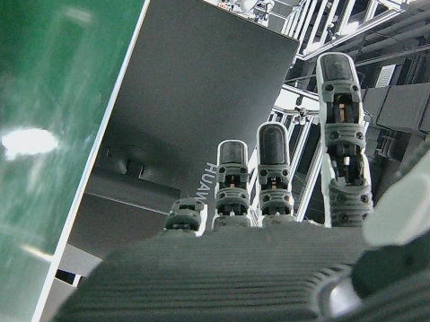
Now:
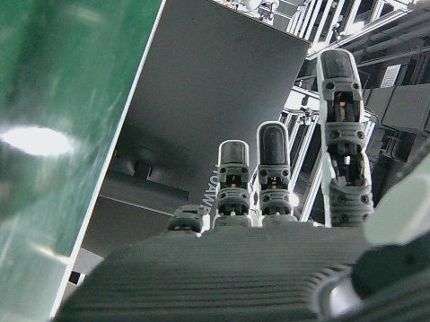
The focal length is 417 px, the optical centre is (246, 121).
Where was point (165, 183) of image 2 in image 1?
[157, 181]
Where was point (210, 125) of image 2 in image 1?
[201, 124]
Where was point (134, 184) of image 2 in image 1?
[125, 183]
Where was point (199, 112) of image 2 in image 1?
[191, 111]
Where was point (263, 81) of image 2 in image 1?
[254, 80]
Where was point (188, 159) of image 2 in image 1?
[179, 158]
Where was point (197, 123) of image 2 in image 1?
[189, 122]
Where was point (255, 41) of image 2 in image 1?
[245, 40]
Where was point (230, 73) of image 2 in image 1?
[221, 73]
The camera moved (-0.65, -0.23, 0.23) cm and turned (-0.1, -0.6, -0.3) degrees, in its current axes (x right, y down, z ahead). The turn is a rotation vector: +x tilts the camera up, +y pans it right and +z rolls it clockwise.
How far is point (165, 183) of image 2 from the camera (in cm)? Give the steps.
Match in image 1: (157, 181)
Lens distortion: small
Corrected for the turn = (157, 181) rotated by (0.1, 0.6, 0.3) degrees = (161, 180)
Disparity in x = 161 - 165 = -4 px, too small to triangulate
Depth ≈ 64.5 cm
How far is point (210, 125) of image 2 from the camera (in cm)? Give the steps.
Match in image 1: (201, 124)
Lens distortion: small
Corrected for the turn = (201, 124) rotated by (0.1, 0.6, 0.3) degrees = (205, 123)
Disparity in x = 205 - 210 = -5 px, too small to triangulate
Depth ≈ 58.6 cm
